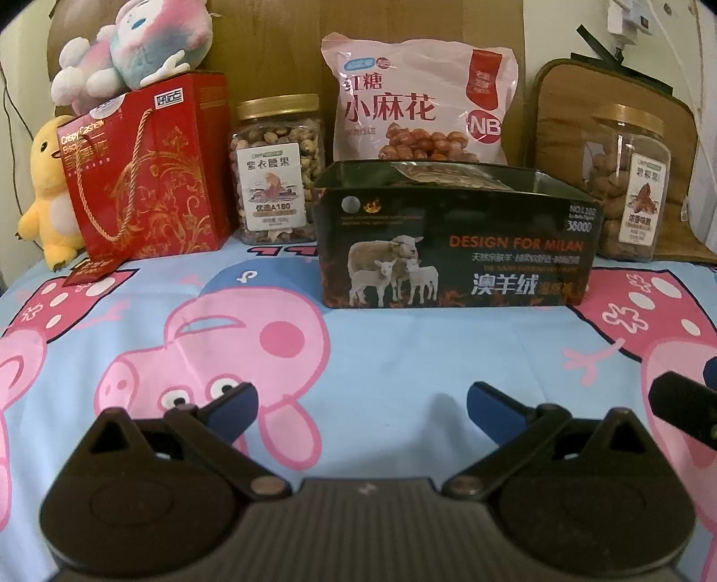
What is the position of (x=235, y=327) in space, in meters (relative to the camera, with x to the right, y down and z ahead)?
(-0.087, 0.013, 0.208)

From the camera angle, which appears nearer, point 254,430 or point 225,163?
point 254,430

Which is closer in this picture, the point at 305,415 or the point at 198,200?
the point at 305,415

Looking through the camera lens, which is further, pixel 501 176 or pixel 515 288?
pixel 501 176

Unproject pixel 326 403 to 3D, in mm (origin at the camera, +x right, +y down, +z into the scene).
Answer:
(-20, 47, 158)

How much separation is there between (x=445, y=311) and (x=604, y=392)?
0.115 metres

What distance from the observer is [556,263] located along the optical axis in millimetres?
198

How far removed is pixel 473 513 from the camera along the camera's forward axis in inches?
1.94

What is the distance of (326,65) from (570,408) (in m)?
0.411

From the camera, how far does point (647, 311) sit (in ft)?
0.670

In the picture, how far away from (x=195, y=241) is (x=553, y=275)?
1.099ft

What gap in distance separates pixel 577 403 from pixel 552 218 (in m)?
0.113

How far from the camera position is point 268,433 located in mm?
142

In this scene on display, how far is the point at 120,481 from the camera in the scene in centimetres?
4.8

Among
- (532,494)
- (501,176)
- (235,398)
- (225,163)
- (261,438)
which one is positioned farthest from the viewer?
(225,163)

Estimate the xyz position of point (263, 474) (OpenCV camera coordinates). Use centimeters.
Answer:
(-2.2, 3.5, 6.2)

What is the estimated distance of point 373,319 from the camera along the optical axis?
0.211 meters

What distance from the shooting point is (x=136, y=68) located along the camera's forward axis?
0.690 feet

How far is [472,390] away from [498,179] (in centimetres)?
22.8

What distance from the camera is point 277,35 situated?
0.960 ft

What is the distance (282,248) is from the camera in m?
0.316

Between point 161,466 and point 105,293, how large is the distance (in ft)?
0.952

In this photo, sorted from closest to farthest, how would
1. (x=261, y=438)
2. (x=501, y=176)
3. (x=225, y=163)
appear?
(x=261, y=438) → (x=501, y=176) → (x=225, y=163)
